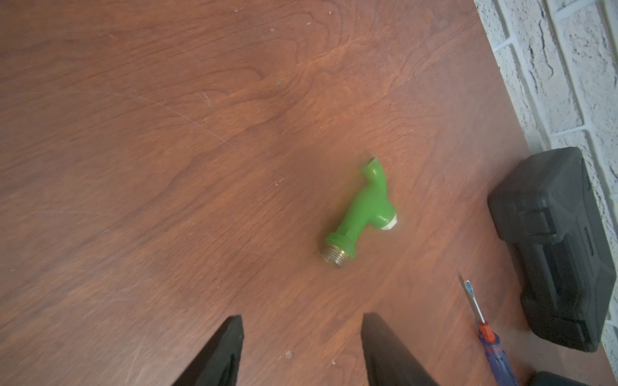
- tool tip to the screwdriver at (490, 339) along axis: 11.0 centimeters
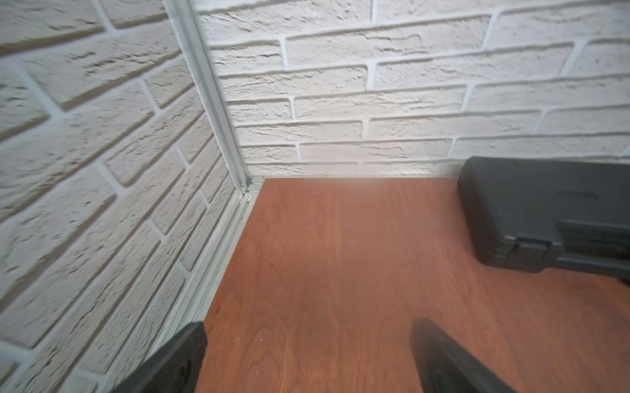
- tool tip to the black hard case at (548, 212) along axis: 19.6 centimeters
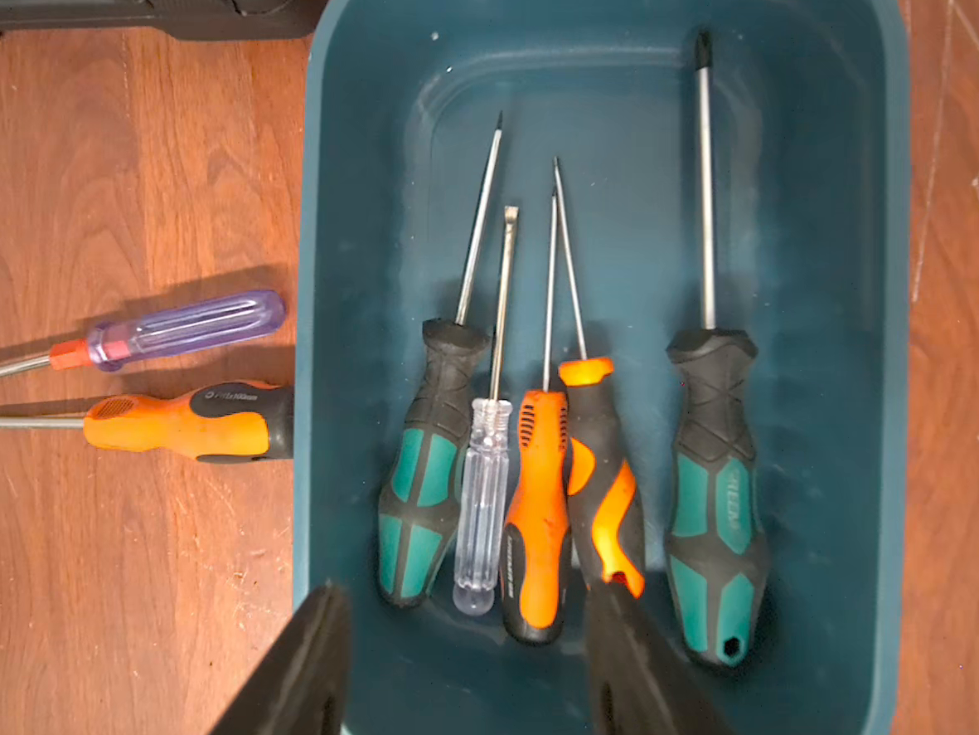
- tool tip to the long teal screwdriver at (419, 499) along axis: 8.7 centimeters
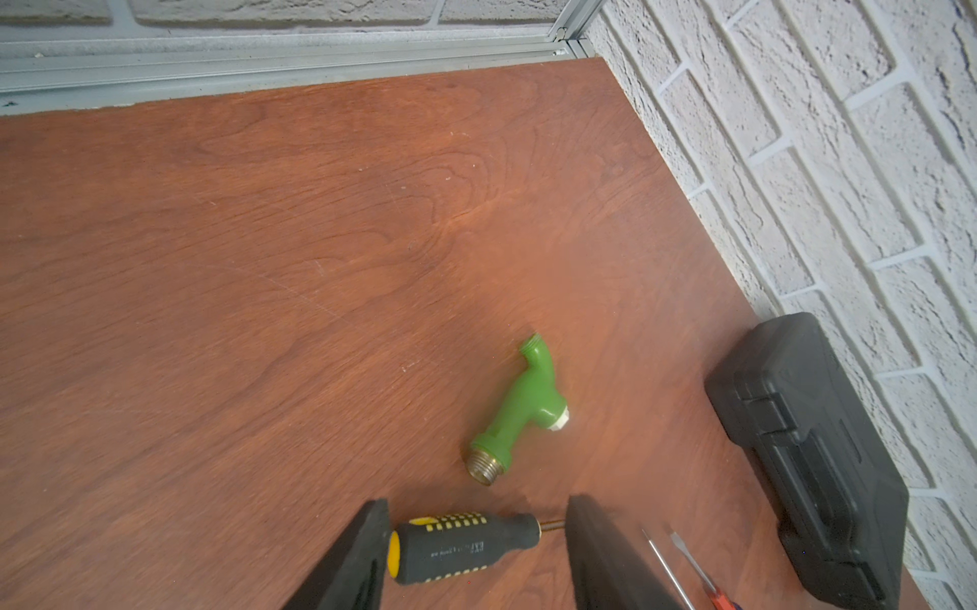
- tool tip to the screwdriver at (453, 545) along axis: 4.6 centimeters
